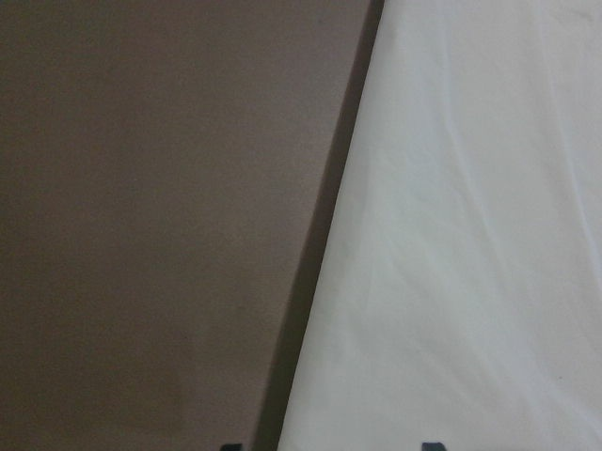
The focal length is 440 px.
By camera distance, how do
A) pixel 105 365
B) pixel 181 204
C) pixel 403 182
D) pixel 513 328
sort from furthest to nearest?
pixel 513 328
pixel 403 182
pixel 181 204
pixel 105 365

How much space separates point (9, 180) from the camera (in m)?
0.15

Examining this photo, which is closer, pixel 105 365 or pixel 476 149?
pixel 105 365

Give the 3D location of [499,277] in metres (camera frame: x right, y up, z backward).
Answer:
(0.123, -0.031, -0.271)

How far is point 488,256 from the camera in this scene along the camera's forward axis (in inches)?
10.60

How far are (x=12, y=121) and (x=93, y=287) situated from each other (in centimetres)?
6.7

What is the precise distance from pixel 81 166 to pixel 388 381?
0.17m

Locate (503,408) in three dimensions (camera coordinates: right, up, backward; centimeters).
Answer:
(11.8, -10.5, -25.4)

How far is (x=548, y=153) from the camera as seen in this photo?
0.32 metres

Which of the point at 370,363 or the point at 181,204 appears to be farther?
the point at 370,363

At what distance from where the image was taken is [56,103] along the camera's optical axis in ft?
0.55

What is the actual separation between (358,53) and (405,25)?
0.138 ft

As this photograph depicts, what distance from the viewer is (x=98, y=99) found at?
0.17 metres

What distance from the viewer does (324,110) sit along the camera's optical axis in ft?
0.75

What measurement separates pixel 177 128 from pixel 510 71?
0.24 meters

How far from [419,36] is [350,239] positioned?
0.14 meters

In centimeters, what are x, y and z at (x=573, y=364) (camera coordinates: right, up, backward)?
(18.5, -9.3, -29.6)

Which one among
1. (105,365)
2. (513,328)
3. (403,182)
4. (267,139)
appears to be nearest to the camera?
(105,365)

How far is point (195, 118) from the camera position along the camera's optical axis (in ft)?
0.63

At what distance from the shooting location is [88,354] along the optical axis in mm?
160

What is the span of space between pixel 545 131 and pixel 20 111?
0.32m

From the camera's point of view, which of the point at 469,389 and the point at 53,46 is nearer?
the point at 53,46

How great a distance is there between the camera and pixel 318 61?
230 millimetres
